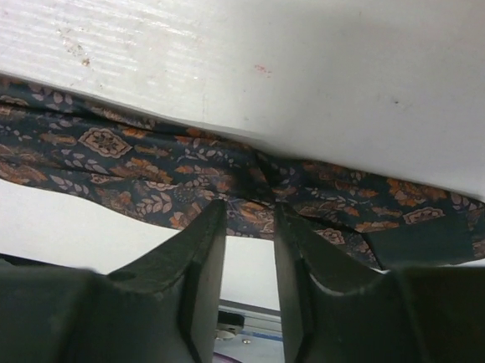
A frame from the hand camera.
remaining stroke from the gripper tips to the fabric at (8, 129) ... 1.5 cm
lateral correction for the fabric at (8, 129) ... Left
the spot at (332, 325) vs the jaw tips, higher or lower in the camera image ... Lower
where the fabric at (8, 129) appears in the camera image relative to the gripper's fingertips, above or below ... Above
